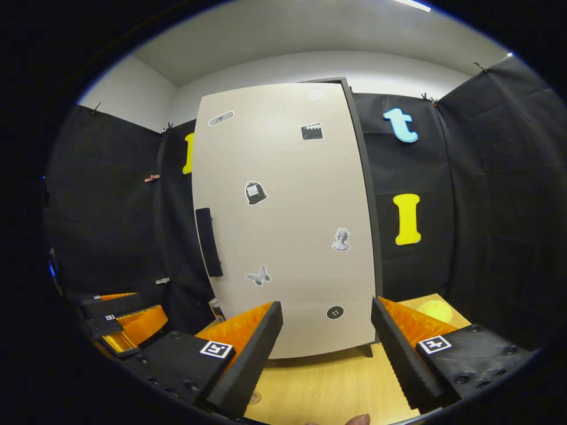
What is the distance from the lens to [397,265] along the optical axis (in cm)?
24.7

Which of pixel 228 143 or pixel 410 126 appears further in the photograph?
pixel 410 126

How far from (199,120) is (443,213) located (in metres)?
0.34

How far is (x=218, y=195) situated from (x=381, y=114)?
0.31 m

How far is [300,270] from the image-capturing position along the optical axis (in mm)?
104

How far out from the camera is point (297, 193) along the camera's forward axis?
104mm

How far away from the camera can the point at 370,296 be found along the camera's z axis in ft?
0.33

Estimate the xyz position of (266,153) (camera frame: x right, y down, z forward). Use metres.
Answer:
(-0.011, -0.039, 0.106)

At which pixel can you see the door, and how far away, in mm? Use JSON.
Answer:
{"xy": [290, 224], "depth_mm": 104}

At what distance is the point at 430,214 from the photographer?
232mm

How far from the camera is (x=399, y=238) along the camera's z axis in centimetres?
24.7

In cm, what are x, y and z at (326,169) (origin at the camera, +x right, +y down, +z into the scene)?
(2.4, -2.8, 10.3)

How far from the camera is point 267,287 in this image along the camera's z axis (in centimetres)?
10.5

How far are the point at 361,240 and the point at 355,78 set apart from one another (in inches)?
14.97

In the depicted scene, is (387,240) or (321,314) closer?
(321,314)

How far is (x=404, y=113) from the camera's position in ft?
0.81

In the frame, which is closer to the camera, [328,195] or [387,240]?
[328,195]

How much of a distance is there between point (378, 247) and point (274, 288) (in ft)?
0.22
